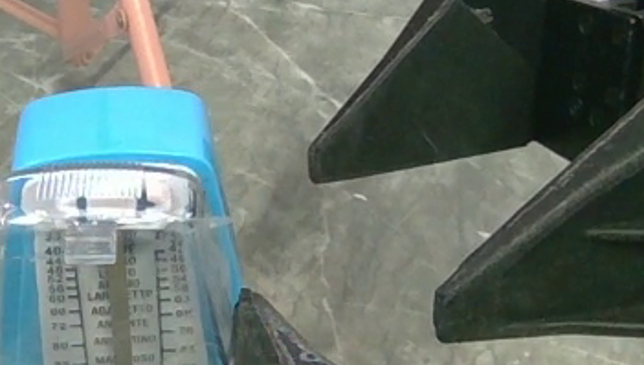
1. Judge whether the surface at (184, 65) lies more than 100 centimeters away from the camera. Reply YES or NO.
NO.
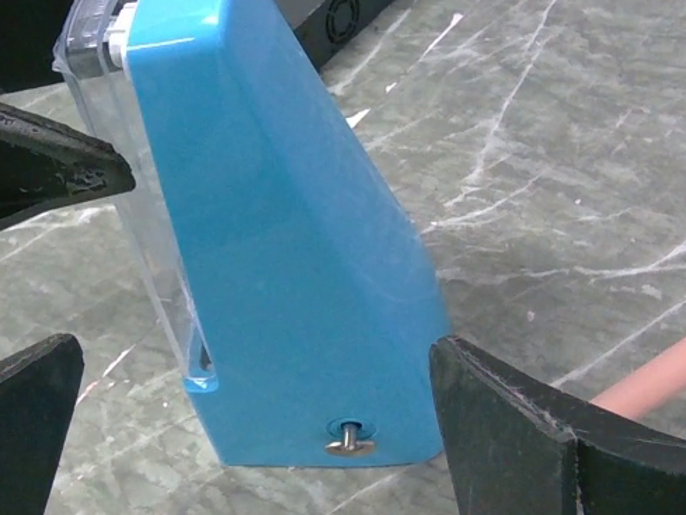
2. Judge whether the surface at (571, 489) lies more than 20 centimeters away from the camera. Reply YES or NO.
NO.
